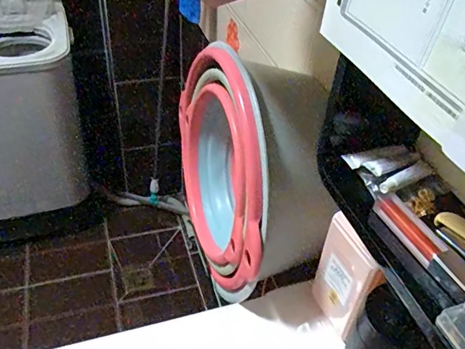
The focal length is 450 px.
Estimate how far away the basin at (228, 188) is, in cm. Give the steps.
Endpoints: (217, 40), (233, 304)
Actual size: about 40.1 cm
Size in the image = sqrt((233 - 217)^2 + (304 - 40)^2) = 264 px
Depth = focal length * actual size / size in the image = 450 * 40.1 / 264 = 68.4 cm
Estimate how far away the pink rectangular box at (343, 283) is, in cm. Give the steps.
Endpoints: (339, 211), (344, 340)
Actual size: about 16.1 cm
Size in the image = sqrt((344 - 339)^2 + (340 - 211)^2) = 129 px
Depth = focal length * actual size / size in the image = 450 * 16.1 / 129 = 56.2 cm
